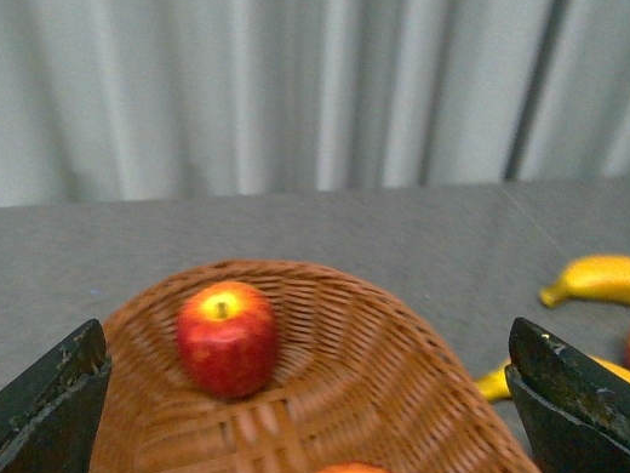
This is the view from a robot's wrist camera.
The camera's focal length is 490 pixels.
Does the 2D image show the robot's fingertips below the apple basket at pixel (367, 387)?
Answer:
no
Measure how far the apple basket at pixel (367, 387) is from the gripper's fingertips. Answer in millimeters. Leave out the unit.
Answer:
257
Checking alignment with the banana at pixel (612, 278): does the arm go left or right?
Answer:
right
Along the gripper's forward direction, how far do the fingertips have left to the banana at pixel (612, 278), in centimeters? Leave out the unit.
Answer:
26
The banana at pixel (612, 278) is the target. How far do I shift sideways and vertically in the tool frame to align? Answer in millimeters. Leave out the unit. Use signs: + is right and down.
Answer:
302, 179
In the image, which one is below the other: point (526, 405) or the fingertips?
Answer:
point (526, 405)
